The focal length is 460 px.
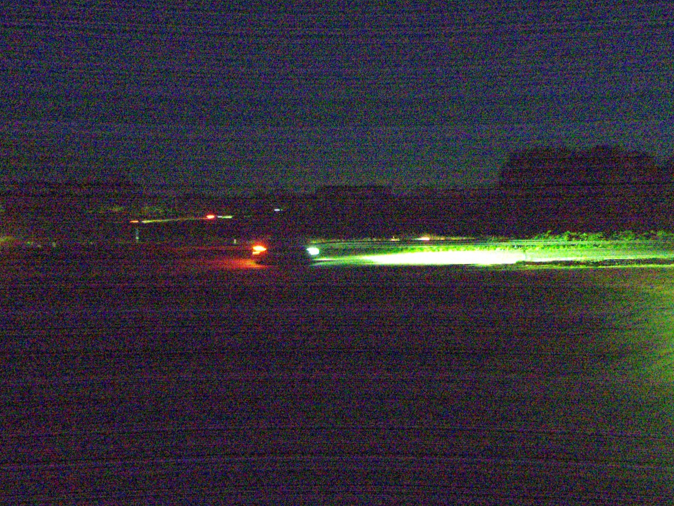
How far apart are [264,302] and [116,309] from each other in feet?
14.1

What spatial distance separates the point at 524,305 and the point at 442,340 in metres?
6.26

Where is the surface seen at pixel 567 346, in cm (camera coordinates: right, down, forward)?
(371, 144, 732)

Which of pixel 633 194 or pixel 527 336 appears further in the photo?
pixel 633 194

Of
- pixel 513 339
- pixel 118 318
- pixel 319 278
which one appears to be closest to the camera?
pixel 513 339

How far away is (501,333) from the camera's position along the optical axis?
853 cm

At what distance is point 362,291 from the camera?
1739cm

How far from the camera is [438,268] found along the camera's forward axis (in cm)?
2954

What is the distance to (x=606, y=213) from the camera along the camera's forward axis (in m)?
78.0

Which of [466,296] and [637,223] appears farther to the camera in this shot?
[637,223]

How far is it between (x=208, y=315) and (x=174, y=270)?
1820cm

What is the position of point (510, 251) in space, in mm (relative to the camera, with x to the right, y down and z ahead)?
(15940, -167, 42001)

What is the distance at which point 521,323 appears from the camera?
9.93m

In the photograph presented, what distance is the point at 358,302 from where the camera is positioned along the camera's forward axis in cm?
1414

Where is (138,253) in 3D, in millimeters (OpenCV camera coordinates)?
(-16117, 26, 36910)

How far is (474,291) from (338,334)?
1032 cm

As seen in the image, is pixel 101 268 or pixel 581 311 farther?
pixel 101 268

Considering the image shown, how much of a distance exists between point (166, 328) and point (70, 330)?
213 cm

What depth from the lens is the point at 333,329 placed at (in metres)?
9.31

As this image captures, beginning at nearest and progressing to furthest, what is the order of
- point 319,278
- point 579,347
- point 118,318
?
point 579,347
point 118,318
point 319,278

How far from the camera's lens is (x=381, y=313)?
1129cm

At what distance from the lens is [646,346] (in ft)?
25.0

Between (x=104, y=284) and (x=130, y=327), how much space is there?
12.7 m
